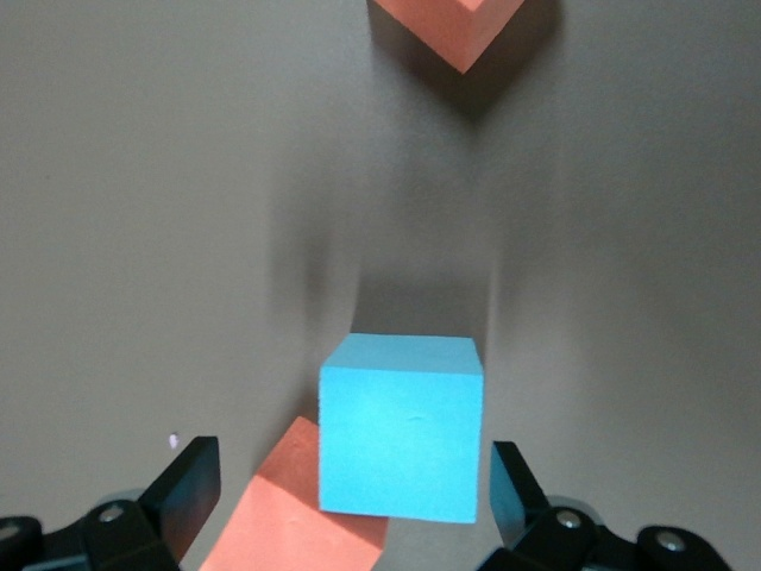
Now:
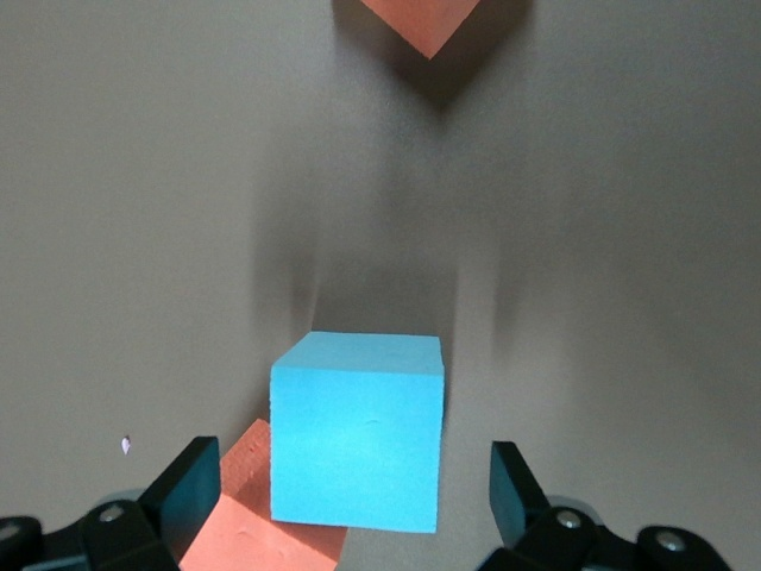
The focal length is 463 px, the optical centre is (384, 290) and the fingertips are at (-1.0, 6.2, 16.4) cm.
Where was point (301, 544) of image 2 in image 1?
[348, 533]
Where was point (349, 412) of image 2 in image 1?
[393, 409]
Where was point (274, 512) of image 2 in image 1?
[322, 502]
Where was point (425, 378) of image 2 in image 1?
[465, 378]
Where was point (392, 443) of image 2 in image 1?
[434, 438]
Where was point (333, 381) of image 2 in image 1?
[378, 380]
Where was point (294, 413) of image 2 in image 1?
[341, 410]
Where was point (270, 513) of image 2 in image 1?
[318, 504]
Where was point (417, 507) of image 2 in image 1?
[457, 498]
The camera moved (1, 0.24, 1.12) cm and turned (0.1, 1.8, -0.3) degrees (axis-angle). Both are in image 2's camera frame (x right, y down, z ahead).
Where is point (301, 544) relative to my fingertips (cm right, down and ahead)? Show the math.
In image 1: (348, 533)
Lens distortion: small
Corrected for the turn = (348, 533) rotated by (-0.1, -1.8, 0.3) degrees = (332, 535)
Shift in x = 332 - 301 = 31 px
Pixels from centre = 332 - 384 = -52 px
Depth = (focal length · move right - pixels from centre · move ahead) / shift = (463 · 1 - (-52) · 1.12) / 31 = (463 - (-58.24)) / 31 = 521.24 / 31 = 16.8 cm
Right of the camera = (x - centre x) · depth / focal length = (301 - 384) · 16.8 / 463 = -3.0 cm
Down from the camera = (y - centre y) · depth / focal length = (544 - 290) · 16.8 / 463 = 9.2 cm
Offset = (right, down, depth) - fingertips = (-3.0, 9.2, 16.8) - (-1.0, 6.2, 16.4) = (-2.0, 3.0, 0.4) cm
Would the fingertips close on that exact spot? no
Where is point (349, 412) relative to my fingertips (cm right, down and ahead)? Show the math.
In image 1: (393, 409)
Lens distortion: small
Corrected for the turn = (393, 409) rotated by (-0.1, -1.8, 0.3) degrees = (378, 410)
Shift in x = 378 - 349 = 29 px
Pixels from centre = 378 - 384 = -6 px
Depth = (focal length · move right - pixels from centre · move ahead) / shift = (463 · 1 - (-6) · 1.12) / 29 = (463 - (-6.72)) / 29 = 469.72 / 29 = 16.2 cm
Right of the camera = (x - centre x) · depth / focal length = (349 - 384) · 16.2 / 463 = -1.2 cm
Down from the camera = (y - centre y) · depth / focal length = (412 - 290) · 16.2 / 463 = 4.3 cm
Offset = (right, down, depth) - fingertips = (-1.2, 4.3, 16.2) - (-1.0, 6.2, 16.4) = (-0.2, -1.9, -0.2) cm
Would the fingertips close on that exact spot? no
